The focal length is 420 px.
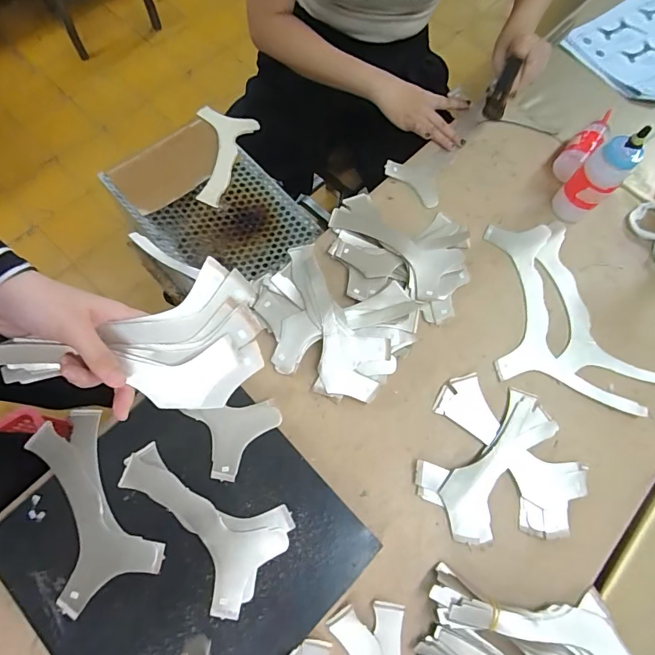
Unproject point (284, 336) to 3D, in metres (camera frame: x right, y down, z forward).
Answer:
(-0.054, 0.011, 0.533)

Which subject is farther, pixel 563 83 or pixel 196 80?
pixel 196 80

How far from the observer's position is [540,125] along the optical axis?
0.680 metres

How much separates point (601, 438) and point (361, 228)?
0.404 m

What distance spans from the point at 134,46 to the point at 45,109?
0.406m

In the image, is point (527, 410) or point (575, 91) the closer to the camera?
point (527, 410)

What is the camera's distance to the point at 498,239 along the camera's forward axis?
0.608 m

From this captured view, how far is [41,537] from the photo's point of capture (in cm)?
43.9

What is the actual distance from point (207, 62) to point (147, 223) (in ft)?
4.193

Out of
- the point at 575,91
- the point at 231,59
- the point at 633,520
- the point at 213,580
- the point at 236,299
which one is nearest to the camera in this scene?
the point at 236,299

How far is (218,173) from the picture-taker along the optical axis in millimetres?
649

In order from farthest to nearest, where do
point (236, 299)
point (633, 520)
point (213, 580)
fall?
1. point (633, 520)
2. point (213, 580)
3. point (236, 299)

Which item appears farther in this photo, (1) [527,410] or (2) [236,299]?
(1) [527,410]

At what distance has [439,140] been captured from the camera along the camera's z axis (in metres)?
0.651

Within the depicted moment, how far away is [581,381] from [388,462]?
0.274 meters

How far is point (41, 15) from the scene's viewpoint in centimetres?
150.7

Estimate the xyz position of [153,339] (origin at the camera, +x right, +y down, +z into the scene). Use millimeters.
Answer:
(-147, 10, 358)

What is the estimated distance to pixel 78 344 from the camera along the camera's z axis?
0.315 metres

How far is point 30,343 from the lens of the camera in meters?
0.326

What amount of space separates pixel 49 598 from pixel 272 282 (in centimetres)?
40.2

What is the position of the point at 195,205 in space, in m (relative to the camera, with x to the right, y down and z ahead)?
(-0.196, -0.181, 0.632)

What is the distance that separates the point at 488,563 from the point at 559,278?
381 millimetres

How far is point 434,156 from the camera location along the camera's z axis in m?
0.650
